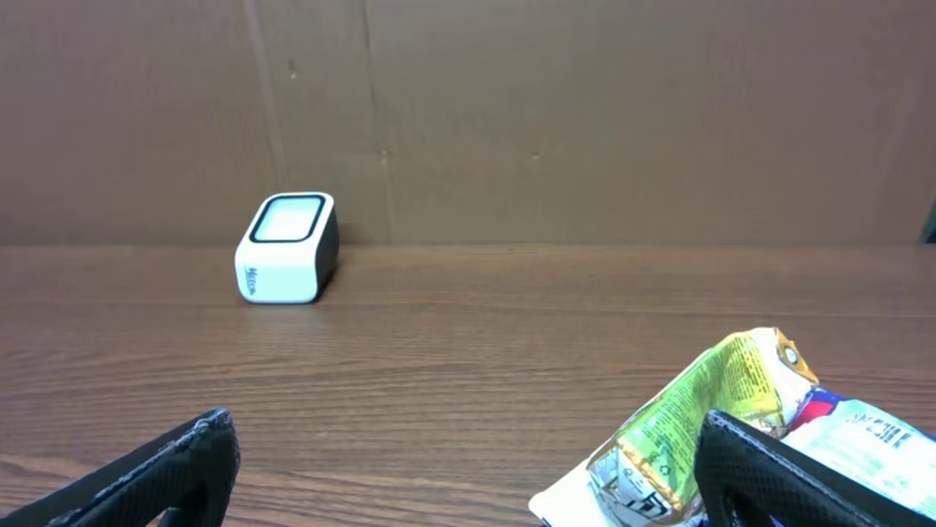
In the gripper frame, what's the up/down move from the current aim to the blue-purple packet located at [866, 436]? down: 0.10 meters
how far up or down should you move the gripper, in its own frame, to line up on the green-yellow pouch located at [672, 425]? down: 0.09 meters
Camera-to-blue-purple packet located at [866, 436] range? 0.22 meters
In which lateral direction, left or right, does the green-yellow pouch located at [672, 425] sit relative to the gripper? right
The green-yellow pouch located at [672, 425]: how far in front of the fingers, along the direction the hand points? 0.09 meters
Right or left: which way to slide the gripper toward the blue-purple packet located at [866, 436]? right
